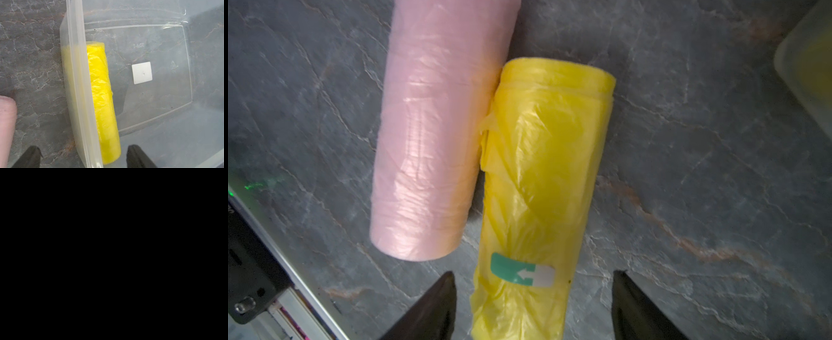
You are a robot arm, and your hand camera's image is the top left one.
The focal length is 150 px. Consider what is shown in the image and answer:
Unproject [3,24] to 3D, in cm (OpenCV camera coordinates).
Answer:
(-12.7, -6.5, 14.5)

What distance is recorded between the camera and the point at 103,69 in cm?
17.0

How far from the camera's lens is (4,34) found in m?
0.146

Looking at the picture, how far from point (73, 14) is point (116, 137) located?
0.138 metres

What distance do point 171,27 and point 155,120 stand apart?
0.544ft

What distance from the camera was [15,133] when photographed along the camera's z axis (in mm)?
160

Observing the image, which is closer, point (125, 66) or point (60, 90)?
point (60, 90)

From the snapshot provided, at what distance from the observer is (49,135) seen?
183 mm

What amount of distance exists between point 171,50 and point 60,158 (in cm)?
26.0

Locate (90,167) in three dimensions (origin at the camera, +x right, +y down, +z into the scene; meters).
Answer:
(-0.018, 0.060, 0.118)

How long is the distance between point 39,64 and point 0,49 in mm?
48

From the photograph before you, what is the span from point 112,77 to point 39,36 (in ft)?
0.401

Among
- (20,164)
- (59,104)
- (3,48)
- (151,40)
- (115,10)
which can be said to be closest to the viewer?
(20,164)

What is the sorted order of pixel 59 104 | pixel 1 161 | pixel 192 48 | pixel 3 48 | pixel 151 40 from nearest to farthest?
pixel 1 161
pixel 3 48
pixel 59 104
pixel 151 40
pixel 192 48

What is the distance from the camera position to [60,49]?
0.185 meters

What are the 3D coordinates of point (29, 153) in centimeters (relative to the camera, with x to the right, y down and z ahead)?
(-4.7, 3.7, 7.9)

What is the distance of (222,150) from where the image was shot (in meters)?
0.220

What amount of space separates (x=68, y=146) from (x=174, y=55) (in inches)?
9.72

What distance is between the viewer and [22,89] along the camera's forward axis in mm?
161

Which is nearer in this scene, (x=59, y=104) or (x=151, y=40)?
(x=59, y=104)

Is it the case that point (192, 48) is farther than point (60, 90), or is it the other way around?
point (192, 48)

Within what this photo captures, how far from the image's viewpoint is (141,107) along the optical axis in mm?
269

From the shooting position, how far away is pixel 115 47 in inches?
9.23
